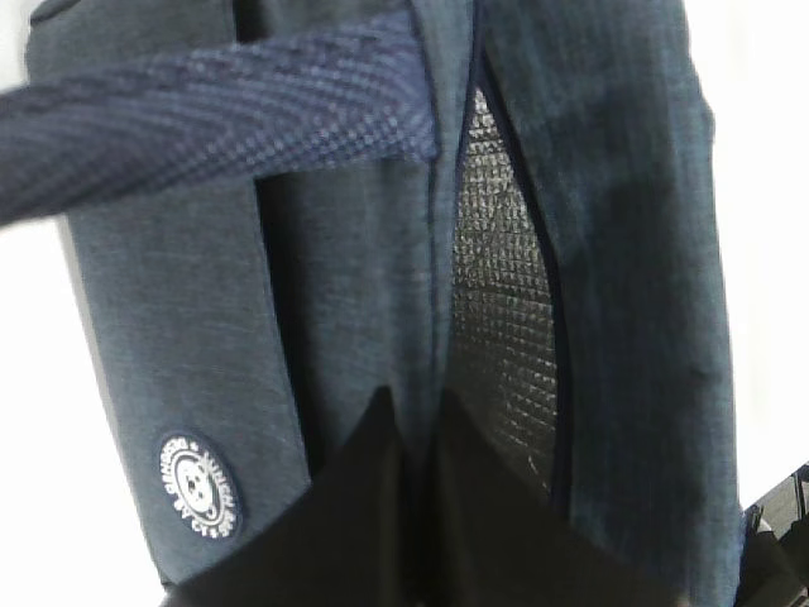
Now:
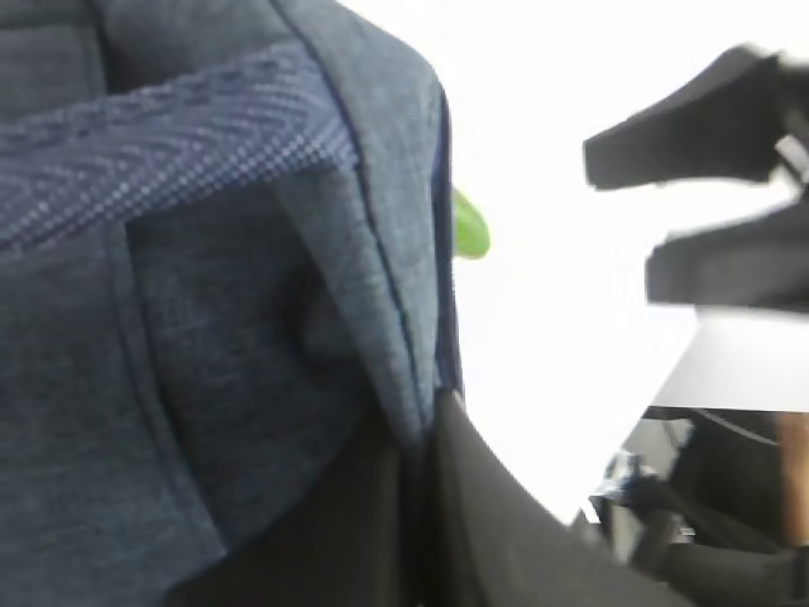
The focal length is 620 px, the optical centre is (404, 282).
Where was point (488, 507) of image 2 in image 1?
on the gripper
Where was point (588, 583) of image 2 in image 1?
on the gripper
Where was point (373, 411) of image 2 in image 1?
on the gripper
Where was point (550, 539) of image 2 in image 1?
on the gripper
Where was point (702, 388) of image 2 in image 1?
out of view
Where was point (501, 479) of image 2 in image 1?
on the gripper
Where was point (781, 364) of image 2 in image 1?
out of view
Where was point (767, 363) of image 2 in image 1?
out of view
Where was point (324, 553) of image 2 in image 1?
on the gripper
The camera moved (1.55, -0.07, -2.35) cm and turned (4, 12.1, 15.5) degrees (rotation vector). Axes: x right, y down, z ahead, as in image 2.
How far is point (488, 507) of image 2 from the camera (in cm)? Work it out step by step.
Same point in image 1: it moves with the camera, so can't triangulate
Depth by eye ≈ 7.7 cm
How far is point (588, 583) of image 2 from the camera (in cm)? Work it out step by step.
Same point in image 1: it moves with the camera, so can't triangulate
Depth by eye ≈ 6.0 cm
